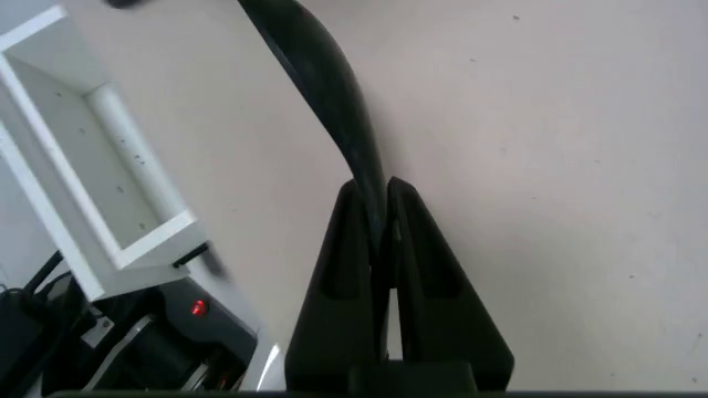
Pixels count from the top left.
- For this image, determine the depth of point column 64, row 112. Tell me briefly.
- It's about 487 millimetres away.
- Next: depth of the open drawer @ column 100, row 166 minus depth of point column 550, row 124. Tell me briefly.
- My estimate is 342 millimetres.
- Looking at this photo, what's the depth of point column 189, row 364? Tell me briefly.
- I'd estimate 706 millimetres.
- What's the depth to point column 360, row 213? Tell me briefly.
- Point column 360, row 213 sits about 106 millimetres away.
